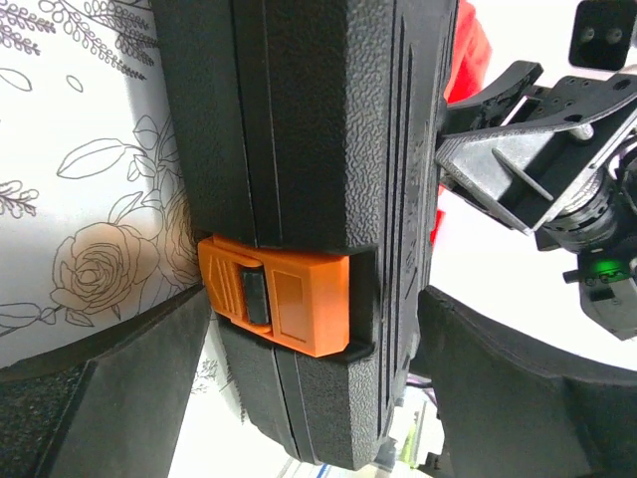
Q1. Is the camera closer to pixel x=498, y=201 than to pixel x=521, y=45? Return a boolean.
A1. True

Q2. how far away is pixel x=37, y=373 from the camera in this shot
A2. Close to 6.8 centimeters.

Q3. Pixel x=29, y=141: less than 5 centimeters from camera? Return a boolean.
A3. False

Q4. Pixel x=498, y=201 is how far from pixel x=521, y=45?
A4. Straight line: 54.4 centimeters.

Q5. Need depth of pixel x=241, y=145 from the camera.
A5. It's roughly 10.9 centimeters from the lens.

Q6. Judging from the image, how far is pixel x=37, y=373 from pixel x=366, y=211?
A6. Looks like 8.4 centimeters.

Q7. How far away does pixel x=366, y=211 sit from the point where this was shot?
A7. Maybe 11.1 centimeters.

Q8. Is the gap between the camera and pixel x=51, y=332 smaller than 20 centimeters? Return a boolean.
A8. True

